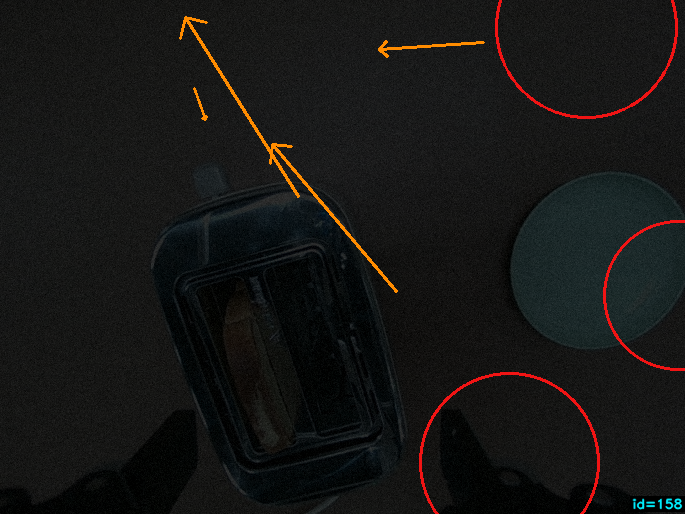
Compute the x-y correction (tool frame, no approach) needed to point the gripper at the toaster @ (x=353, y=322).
Right by 1.6 centimeters, up by 0.6 centimeters
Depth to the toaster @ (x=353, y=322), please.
Roughly 30.2 centimeters
